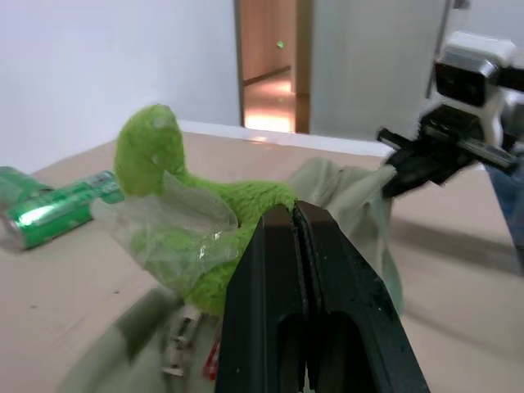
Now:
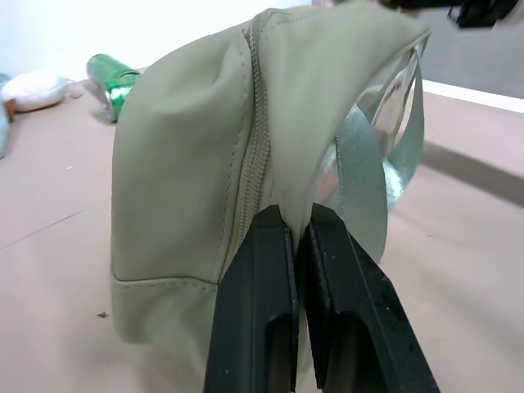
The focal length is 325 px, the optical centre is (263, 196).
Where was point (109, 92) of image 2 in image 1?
[16, 220]
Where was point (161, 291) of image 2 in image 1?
out of view
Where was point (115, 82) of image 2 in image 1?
[22, 208]
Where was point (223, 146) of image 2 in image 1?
out of view
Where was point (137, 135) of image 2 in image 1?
out of view
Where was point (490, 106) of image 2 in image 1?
hidden
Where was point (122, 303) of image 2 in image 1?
out of view
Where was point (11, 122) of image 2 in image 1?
out of view
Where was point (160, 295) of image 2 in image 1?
out of view
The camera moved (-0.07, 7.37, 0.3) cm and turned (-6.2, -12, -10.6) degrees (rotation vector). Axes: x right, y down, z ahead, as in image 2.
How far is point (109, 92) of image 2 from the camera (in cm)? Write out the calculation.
Match in image 1: (16, 220)
Lens distortion: too large to triangulate
Estimated depth: about 40.6 cm
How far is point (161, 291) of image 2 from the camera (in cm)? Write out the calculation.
Match in image 1: out of view, so can't triangulate
Estimated depth: about 12.2 cm
